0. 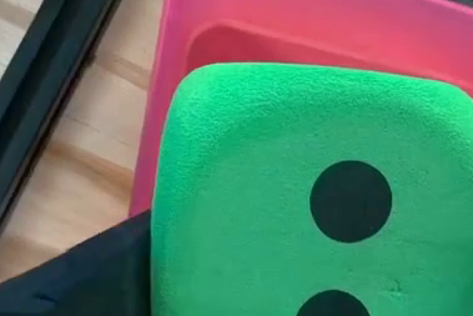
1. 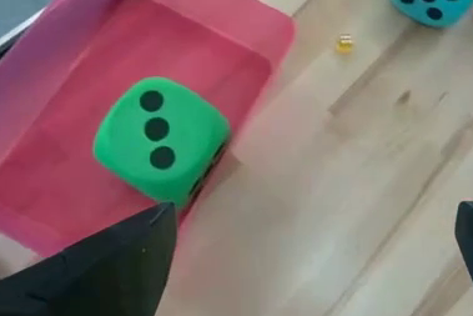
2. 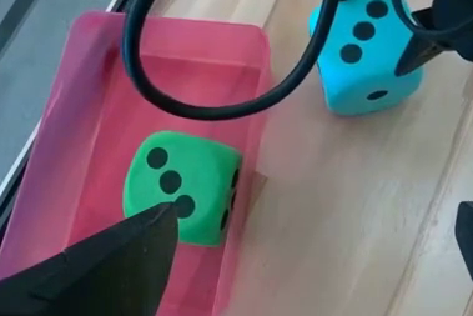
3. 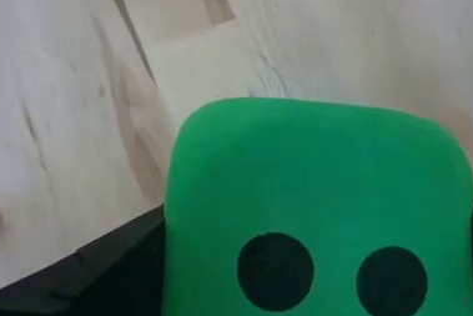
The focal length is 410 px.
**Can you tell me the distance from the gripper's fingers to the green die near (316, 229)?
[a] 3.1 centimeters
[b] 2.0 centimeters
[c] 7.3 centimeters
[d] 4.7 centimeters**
b

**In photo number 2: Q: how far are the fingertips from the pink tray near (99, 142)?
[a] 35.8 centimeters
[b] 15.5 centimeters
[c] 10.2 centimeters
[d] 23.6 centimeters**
a

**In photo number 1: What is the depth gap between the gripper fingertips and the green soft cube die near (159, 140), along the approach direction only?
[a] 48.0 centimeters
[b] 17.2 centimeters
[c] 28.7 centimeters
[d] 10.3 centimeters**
b

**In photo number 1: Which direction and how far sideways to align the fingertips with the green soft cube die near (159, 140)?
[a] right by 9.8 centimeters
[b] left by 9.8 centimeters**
b

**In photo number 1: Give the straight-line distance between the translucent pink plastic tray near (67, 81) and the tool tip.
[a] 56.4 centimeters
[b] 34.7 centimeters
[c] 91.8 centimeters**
b

